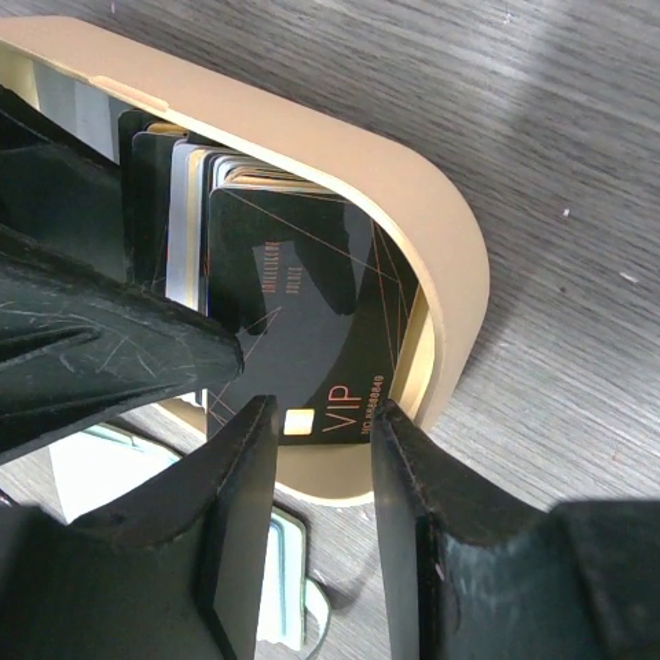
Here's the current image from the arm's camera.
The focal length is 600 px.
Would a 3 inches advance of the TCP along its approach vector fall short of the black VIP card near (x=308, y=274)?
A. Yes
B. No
B. No
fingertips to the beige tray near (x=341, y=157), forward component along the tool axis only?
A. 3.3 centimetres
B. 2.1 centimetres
A. 3.3 centimetres
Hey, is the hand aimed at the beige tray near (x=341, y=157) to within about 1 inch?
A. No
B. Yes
A. No
